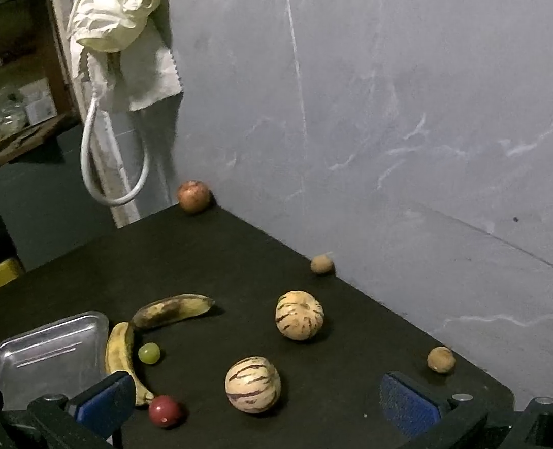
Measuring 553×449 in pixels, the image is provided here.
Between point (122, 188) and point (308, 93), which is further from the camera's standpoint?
point (122, 188)

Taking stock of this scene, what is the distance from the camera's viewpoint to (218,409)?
33.6cm

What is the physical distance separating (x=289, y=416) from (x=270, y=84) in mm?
386

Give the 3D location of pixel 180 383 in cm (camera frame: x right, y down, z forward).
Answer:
(-10.3, 16.7, 36.9)

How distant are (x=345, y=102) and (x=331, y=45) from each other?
0.207 feet

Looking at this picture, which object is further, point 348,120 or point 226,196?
point 226,196

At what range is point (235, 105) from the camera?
21.79 inches

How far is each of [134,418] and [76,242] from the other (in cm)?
112.3

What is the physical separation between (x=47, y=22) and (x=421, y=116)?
6.865ft

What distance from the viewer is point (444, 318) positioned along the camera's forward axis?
37.1cm

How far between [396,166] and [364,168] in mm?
44

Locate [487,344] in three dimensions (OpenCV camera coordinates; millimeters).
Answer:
(215, 112, 327)

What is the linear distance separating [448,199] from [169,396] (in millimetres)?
319

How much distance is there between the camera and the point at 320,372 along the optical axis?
365 mm

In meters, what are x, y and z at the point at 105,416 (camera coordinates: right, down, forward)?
(-0.051, 0.056, 0.094)

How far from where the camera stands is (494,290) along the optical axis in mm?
306

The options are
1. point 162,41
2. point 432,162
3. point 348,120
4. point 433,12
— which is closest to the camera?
point 433,12

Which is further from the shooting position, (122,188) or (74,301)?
(122,188)

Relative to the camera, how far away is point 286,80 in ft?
1.440

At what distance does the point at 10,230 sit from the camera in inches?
43.00

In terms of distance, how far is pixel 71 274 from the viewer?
593 mm

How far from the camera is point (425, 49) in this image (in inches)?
10.99

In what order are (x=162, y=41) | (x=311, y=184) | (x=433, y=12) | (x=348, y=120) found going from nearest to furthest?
(x=433, y=12), (x=348, y=120), (x=311, y=184), (x=162, y=41)
